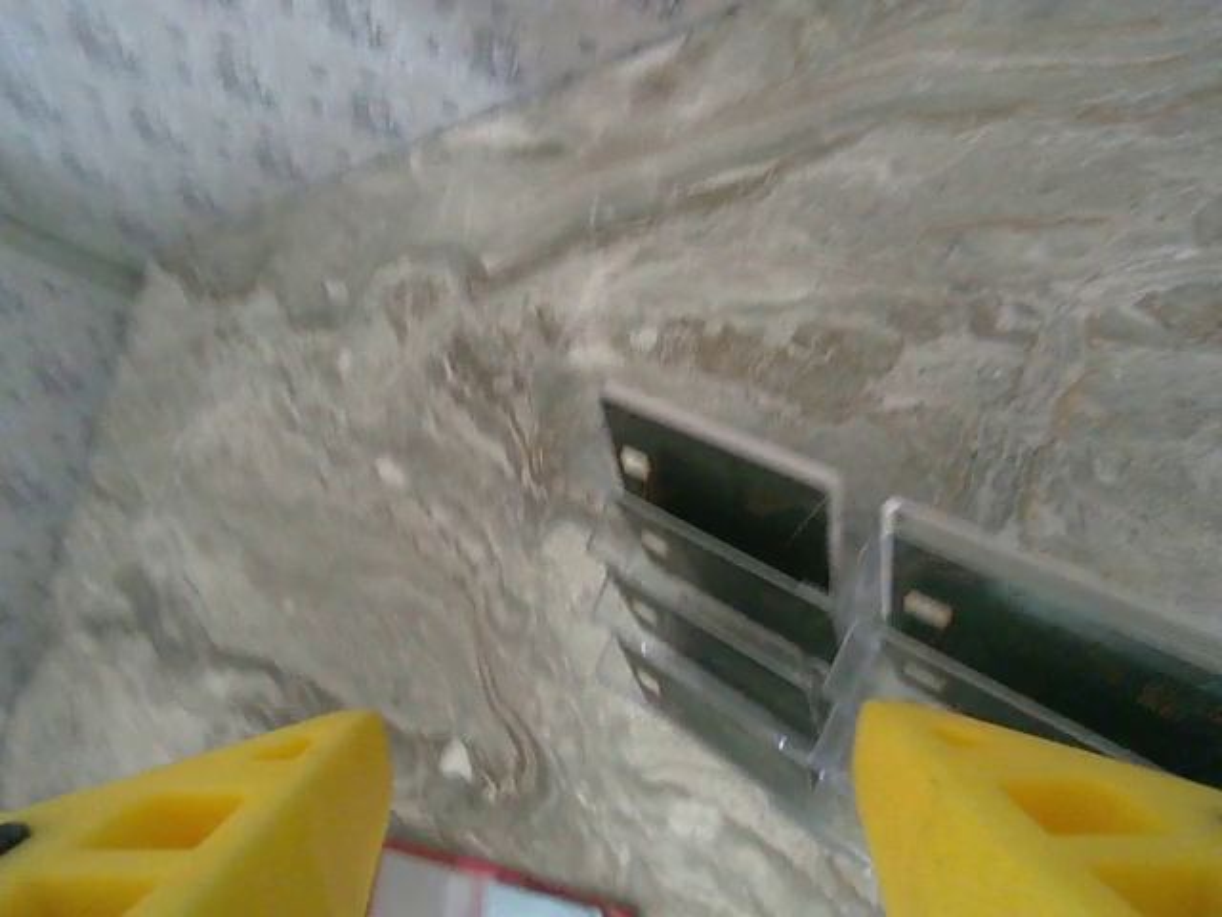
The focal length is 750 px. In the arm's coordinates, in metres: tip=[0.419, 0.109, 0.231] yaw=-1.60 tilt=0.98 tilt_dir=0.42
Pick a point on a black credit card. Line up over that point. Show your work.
Black credit card: pixel (739, 488)
Where the gripper would land: (955, 756)
Error right in the picture ≈ -0.026 m
Error up in the picture ≈ 0.074 m
Picture right, in the arm's axes = (cos(yaw), sin(yaw)) = (cos(-1.60), sin(-1.60)) = (-0.029, -1.000)
Picture up, in the arm's axes = (-sin(yaw), cos(yaw)) = (1.000, -0.029)
Move = error right · picture right + error up · picture up = -0.026 · (-0.029, -1.000) + 0.074 · (1.000, -0.029) = (0.075, 0.024) m
Goal = tip + move = (0.419, 0.109) + (0.075, 0.024) = (0.494, 0.133) m
Distance to move = √(0.075² + 0.024²) = 0.079 m
Lined up already (within 0.02 m)? 0.079 ≥ 0.02, so no
